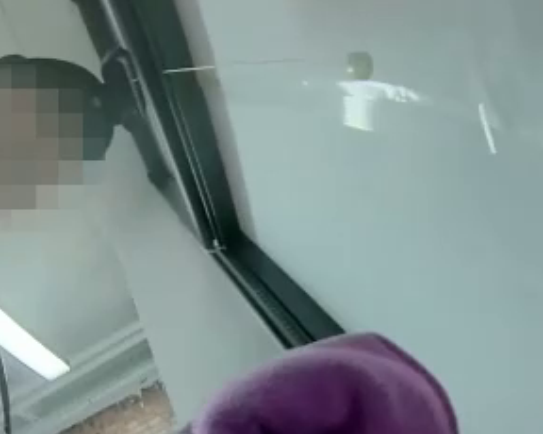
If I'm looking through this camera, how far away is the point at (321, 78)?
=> 31.2 centimetres.
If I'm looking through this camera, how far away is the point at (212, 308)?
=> 70.5 centimetres.
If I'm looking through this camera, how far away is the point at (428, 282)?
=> 28.8 centimetres.
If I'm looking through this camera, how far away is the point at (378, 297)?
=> 37.3 centimetres.
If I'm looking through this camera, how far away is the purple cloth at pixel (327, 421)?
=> 7.7 centimetres.
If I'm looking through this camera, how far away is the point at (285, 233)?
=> 53.8 centimetres.
